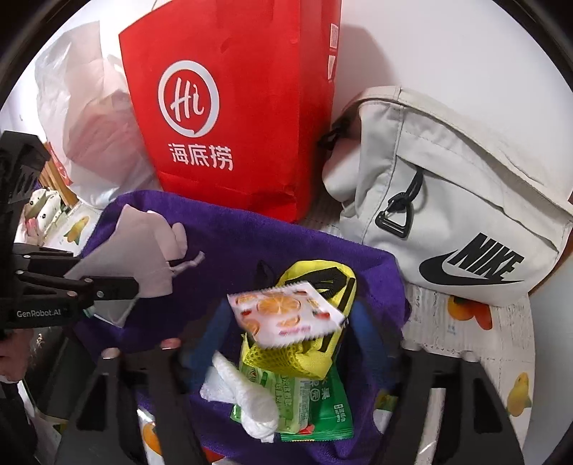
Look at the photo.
Kindly provide the distance between the orange-print sachet seen at (287, 315) and the green packet seen at (304, 404). Use a full sentence.
=> A straight line from the orange-print sachet seen at (287, 315) to the green packet seen at (304, 404) would be 2.6 in long.
Which of these is closer to the viewer: the grey Nike bag seen at (448, 200) or the white tissue seen at (247, 390)? Use a full sentence.
=> Looking at the grey Nike bag seen at (448, 200) and the white tissue seen at (247, 390), the camera sits closer to the white tissue.
From this vantage point, how far off is the green packet seen at (304, 404)? Use a full sentence.
=> From where the picture was taken, the green packet seen at (304, 404) is about 4.6 in away.
Work out how far the orange-print sachet seen at (287, 315) is from the camera's viewpoint. Use a full sentence.
=> The z-distance from the camera to the orange-print sachet seen at (287, 315) is 4.9 in.
Which is further into the scene, pixel (355, 122) or pixel (363, 96)? Use a full sentence.
=> For pixel (355, 122) versus pixel (363, 96), the deeper object is pixel (355, 122).
